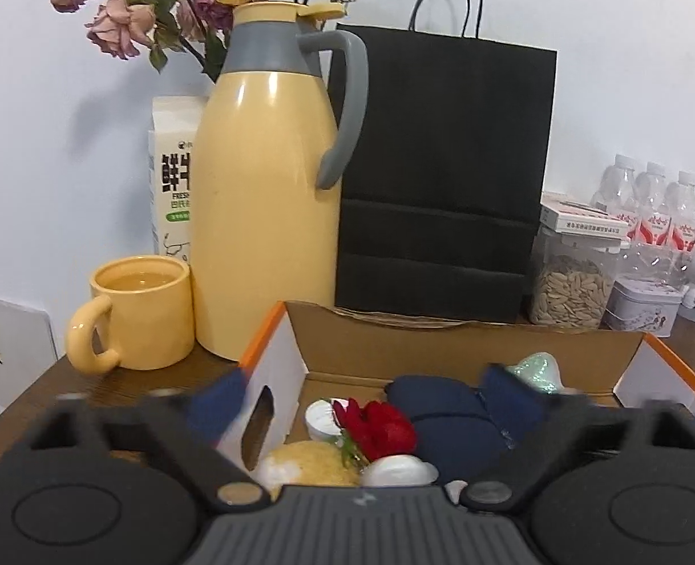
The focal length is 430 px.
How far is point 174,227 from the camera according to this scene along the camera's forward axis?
423 mm

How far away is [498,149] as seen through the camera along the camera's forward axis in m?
0.427

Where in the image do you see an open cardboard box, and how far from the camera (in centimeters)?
[289, 386], 30.9 centimeters

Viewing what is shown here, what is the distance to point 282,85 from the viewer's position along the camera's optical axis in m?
0.309

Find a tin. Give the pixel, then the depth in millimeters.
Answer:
(643, 306), 448 millimeters

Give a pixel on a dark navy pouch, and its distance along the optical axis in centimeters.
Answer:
[449,426], 25.3 centimeters

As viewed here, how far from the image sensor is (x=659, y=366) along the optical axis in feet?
0.932

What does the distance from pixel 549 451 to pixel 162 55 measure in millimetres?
467

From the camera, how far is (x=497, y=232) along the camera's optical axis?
45.7 centimetres

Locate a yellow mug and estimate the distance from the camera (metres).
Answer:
(141, 311), 0.322 metres

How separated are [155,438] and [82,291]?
75.1cm

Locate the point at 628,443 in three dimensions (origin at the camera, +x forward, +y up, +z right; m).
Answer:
(0.068, -0.033, 0.056)

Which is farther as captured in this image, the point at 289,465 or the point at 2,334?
the point at 2,334

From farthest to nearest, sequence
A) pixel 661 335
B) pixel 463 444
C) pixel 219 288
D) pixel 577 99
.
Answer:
pixel 577 99
pixel 661 335
pixel 219 288
pixel 463 444

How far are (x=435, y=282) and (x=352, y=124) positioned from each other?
0.778ft

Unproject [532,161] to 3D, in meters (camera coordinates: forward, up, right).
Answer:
(0.421, 0.131, 0.201)

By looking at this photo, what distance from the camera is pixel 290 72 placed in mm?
311

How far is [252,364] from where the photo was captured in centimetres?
25.0

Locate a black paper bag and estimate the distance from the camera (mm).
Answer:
(443, 169), 446 mm

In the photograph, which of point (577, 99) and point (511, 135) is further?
point (577, 99)

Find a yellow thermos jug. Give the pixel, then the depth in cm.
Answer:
[266,180], 31.9 cm

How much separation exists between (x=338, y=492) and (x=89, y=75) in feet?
2.412

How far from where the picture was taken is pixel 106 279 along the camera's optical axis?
1.158ft
